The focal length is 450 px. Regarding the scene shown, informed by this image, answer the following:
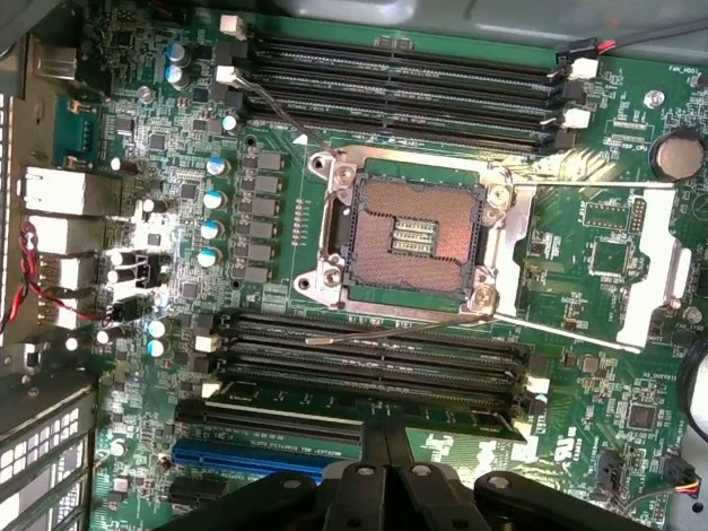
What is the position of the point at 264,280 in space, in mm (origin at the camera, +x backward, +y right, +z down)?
(-203, -41, 7)

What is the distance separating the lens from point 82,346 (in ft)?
0.681

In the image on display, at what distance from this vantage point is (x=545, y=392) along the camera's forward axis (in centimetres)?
19.4

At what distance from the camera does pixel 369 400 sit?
205mm

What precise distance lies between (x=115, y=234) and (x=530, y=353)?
0.650 ft

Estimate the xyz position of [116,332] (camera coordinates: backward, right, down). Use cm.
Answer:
(-20.8, -11.2, 3.2)

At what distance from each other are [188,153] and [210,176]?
0.015 m

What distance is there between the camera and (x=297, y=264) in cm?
20.9

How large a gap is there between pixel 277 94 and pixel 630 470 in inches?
9.64

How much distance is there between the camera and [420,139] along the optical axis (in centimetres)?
20.4

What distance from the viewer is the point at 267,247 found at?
0.201 m

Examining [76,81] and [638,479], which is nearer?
[76,81]

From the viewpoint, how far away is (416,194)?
8.02 inches

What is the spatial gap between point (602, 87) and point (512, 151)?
0.049m

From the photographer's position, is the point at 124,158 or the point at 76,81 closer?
the point at 76,81

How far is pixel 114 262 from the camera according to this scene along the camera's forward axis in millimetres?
198

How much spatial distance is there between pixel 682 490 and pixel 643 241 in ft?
0.467

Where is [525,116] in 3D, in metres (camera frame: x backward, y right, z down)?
(-0.198, 0.076, -0.066)

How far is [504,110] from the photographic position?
200mm

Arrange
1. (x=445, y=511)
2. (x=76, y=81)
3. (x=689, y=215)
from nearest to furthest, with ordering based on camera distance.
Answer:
(x=445, y=511)
(x=76, y=81)
(x=689, y=215)

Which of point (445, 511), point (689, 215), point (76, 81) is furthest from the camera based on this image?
point (689, 215)

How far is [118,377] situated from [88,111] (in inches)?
4.99
